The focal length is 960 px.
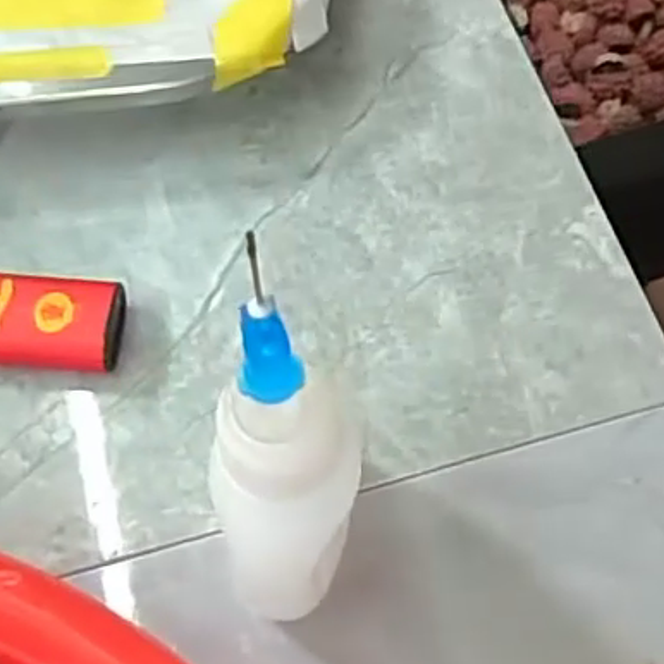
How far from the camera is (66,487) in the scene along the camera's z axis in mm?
175

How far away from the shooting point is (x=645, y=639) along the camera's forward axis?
0.531ft

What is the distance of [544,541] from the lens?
0.171 meters

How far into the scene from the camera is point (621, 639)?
6.37 inches

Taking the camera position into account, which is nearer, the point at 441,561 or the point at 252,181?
the point at 441,561

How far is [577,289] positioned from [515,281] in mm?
12

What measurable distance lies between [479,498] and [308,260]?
0.058 meters

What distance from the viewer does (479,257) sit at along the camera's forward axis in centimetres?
19.6

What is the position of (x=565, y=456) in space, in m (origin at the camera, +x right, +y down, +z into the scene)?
(0.043, 0.023, 0.178)

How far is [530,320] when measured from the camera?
0.189m

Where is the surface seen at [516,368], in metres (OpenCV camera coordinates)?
(0.035, 0.007, 0.185)

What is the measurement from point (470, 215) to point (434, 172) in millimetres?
13

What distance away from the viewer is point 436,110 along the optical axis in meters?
0.212

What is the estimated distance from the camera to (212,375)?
0.185 m

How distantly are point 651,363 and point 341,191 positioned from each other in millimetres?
70

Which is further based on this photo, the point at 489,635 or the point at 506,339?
the point at 506,339

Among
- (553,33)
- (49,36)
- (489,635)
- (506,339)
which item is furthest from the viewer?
(553,33)

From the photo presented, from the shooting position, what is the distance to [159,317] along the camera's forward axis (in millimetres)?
190

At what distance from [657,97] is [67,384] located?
0.403 m

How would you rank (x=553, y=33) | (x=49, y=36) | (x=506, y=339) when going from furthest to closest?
(x=553, y=33) → (x=49, y=36) → (x=506, y=339)

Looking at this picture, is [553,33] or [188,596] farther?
[553,33]

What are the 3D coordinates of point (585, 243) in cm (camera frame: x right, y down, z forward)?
(5.0, -1.7, 19.7)
